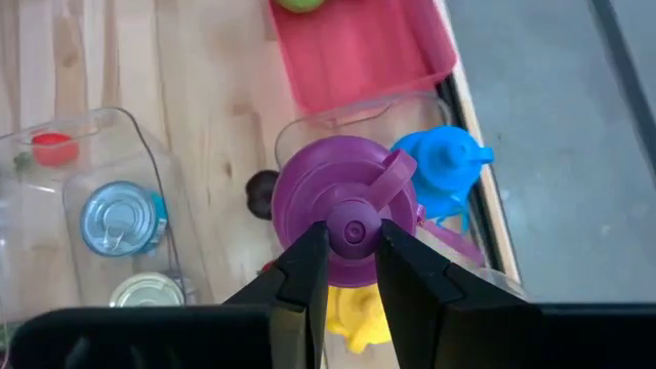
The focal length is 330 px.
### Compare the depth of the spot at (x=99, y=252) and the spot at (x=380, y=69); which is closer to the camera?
the spot at (x=99, y=252)

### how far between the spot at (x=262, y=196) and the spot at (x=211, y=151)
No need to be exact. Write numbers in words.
eleven centimetres

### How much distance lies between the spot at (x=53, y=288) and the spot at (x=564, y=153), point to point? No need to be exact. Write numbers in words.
one hundred fifty-four centimetres

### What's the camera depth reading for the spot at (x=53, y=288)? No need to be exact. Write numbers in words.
thirty-nine centimetres

